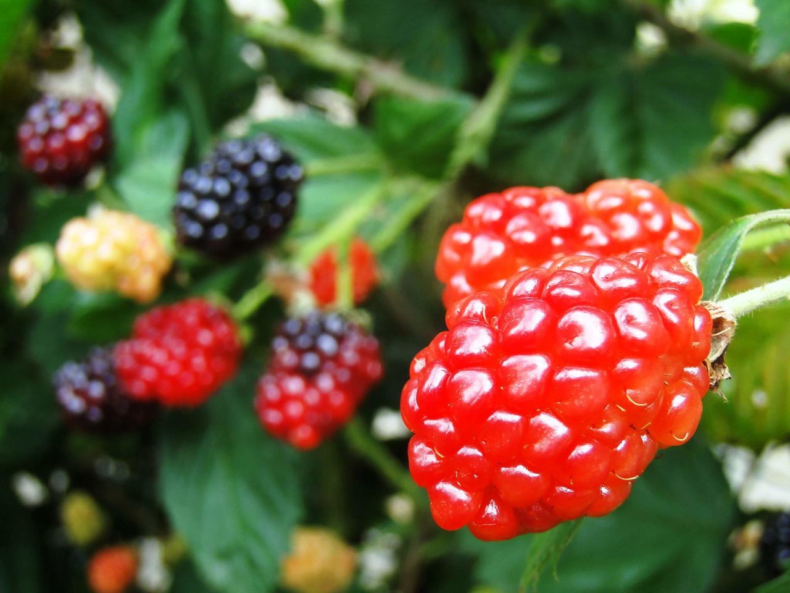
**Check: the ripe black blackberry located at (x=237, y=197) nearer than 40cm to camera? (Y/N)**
Y.

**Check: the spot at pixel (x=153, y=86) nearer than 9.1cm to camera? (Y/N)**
N.

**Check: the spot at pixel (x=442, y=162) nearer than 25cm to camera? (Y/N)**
Y.

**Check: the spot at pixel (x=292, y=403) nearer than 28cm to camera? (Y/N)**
Y.

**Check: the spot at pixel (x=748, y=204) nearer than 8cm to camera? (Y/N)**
N.

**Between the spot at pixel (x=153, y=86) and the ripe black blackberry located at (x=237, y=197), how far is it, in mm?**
About 33mm.

